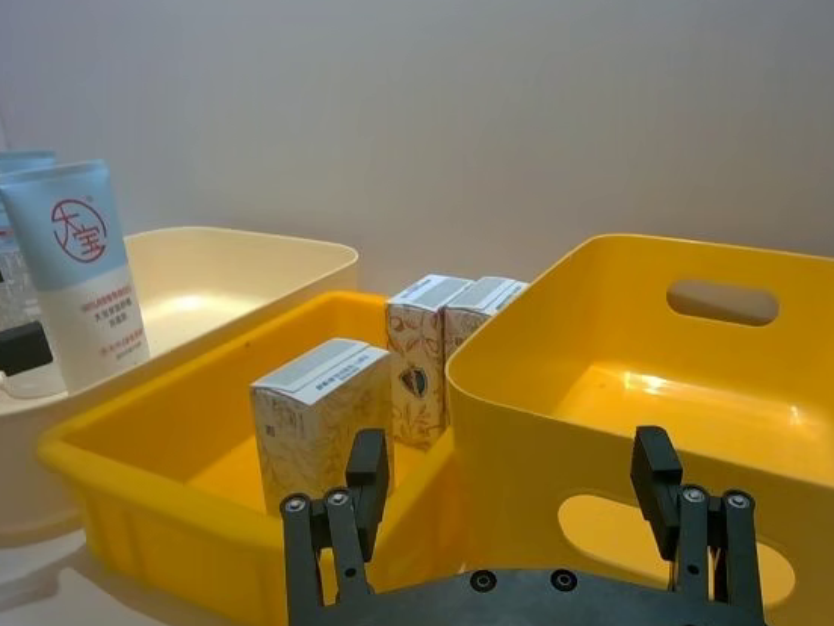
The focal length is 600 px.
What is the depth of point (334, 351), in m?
0.28
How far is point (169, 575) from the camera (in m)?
0.26
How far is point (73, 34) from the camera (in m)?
0.62
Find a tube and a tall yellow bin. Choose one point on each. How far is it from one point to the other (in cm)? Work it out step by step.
Tube: at (61, 210), depth ≈ 34.1 cm
Tall yellow bin: at (810, 402), depth ≈ 43.2 cm
Difference across the image ≈ 50.1 cm
Depth difference = 43.2 - 34.1 = 9.1 cm
Total distance = sqrt(difference across the image^2 + depth difference^2) = sqrt(50.1^2 + 9.1^2) = 50.9 cm
